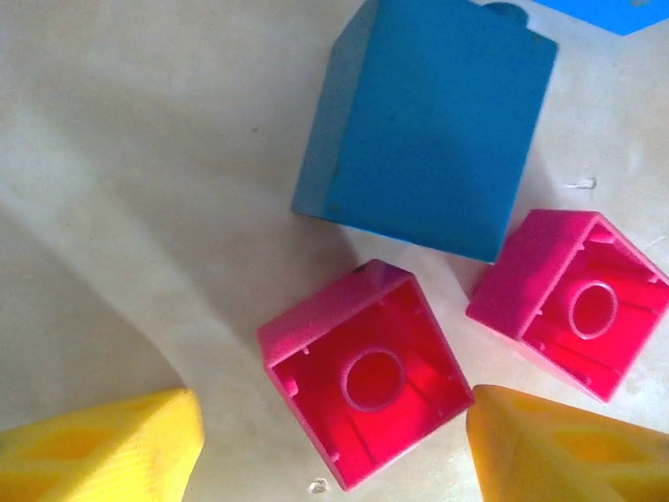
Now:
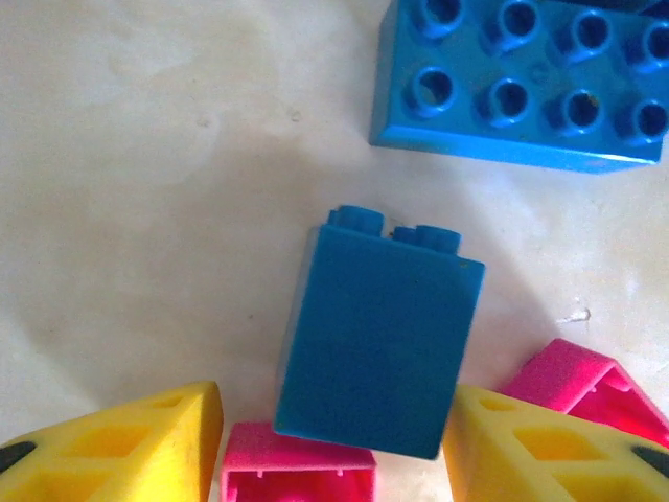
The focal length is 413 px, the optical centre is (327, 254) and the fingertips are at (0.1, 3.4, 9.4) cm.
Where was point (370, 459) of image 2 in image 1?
[408, 273]
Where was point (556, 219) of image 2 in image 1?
[580, 77]
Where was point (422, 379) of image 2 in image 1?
[485, 167]
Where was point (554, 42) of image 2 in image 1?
out of view
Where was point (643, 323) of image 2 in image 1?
[642, 199]
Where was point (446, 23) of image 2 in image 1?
out of view
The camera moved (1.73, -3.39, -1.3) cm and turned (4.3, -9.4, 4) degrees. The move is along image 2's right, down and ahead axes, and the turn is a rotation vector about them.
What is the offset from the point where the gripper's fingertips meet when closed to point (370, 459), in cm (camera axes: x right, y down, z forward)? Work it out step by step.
In image 1: (408, 273)
Lens distortion: small
Without the rotation = (408, 273) rotated by (-4.3, 9.4, -4) degrees = (484, 297)
Shift in y = 297 - 459 = -162 px
Pixels from centre = 297 - 254 = 43 px
Depth = (focal length * move down - pixels from centre * move ahead) / shift = (413 * (-3.39) - 43 * (-1.3)) / (-162) = (-1400.07 - (-55.9)) / (-162) = -1344.17 / (-162) = 8.3 cm
Right of the camera = (x - centre x) * depth / focal length = (370 - 327) * 8.3 / 413 = 0.9 cm
Down from the camera = (y - centre y) * depth / focal length = (459 - 254) * 8.3 / 413 = 4.1 cm
From the fingertips = (right, down, depth) - fingertips = (0.9, 4.1, 8.3) - (0.1, 3.4, 9.4) = (0.8, 0.7, -1.1) cm
Between the fingers? yes
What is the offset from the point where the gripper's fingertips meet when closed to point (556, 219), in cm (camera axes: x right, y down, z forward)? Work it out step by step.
In image 1: (580, 77)
Lens distortion: small
Without the rotation = (580, 77) rotated by (-4.3, 9.4, -4) degrees = (660, 73)
Shift in y = 73 - 219 = -146 px
Pixels from centre = 73 - 254 = -181 px
Depth = (focal length * move down - pixels from centre * move ahead) / shift = (413 * (-3.39) - (-181) * (-1.3)) / (-146) = (-1400.07 - 235.3) / (-146) = -1635.37 / (-146) = 11.2 cm
Right of the camera = (x - centre x) * depth / focal length = (556 - 327) * 11.2 / 413 = 6.2 cm
Down from the camera = (y - centre y) * depth / focal length = (219 - 254) * 11.2 / 413 = -0.9 cm
From the fingertips = (right, down, depth) - fingertips = (6.2, -0.9, 11.2) - (0.1, 3.4, 9.4) = (6.1, -4.3, 1.8) cm
Between the fingers? no
